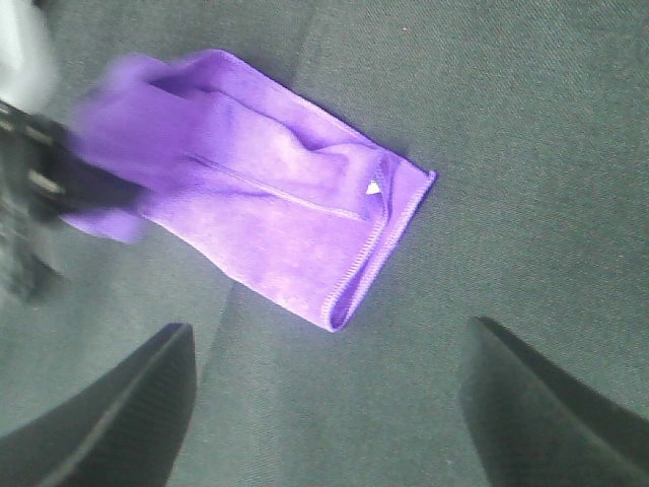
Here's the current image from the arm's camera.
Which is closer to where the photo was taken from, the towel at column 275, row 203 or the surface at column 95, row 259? the towel at column 275, row 203
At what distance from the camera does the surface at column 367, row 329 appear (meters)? 0.342 m.
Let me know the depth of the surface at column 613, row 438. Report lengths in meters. Depth: 0.070 m.
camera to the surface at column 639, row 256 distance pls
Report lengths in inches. 11.2 in or so.
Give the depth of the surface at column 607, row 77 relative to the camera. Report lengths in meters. Roughly 0.295 m.
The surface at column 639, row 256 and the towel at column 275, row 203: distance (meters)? Close to 0.223 m.
